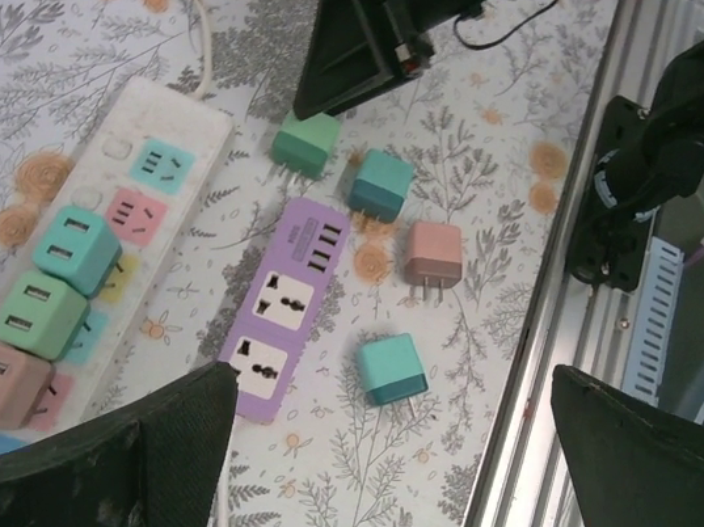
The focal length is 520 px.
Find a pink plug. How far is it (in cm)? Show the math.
Position in the image: (434, 248)
Edges: (433, 223), (433, 286)
Size in pixels = 286 - 223 = 63 px
Physical size ≈ 4.9 cm
Distance = focal length × physical size / size in pixels = 520 × 4.9 / 63 = 40.4 cm
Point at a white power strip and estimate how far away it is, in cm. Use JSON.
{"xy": [143, 173], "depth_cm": 34.8}
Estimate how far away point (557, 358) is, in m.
0.430
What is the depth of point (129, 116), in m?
0.355
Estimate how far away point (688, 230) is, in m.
0.503
